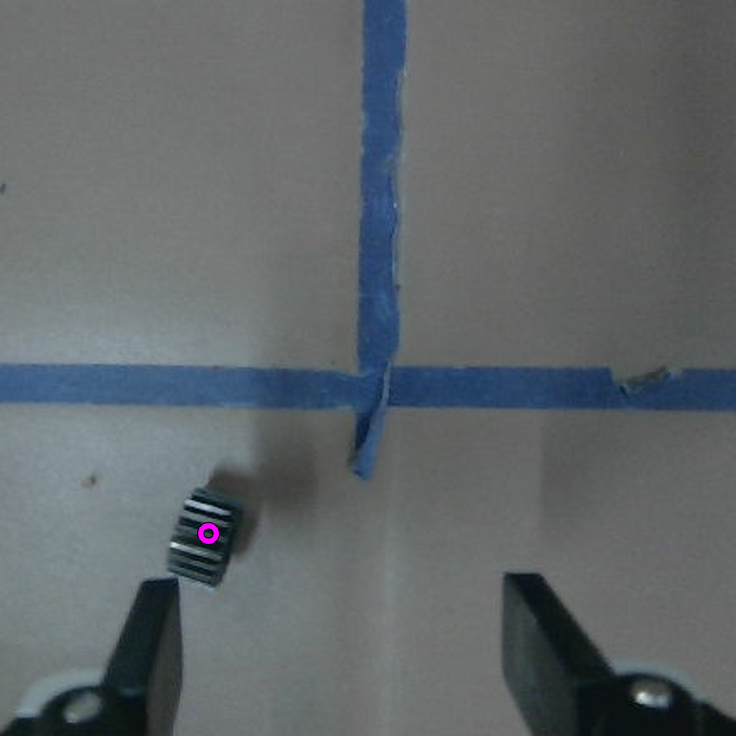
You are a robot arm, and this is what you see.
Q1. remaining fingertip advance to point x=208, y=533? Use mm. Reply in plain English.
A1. Point x=208, y=533: 24 mm.

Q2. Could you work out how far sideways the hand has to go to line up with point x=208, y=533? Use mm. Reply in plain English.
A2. From here, 29 mm to the left.

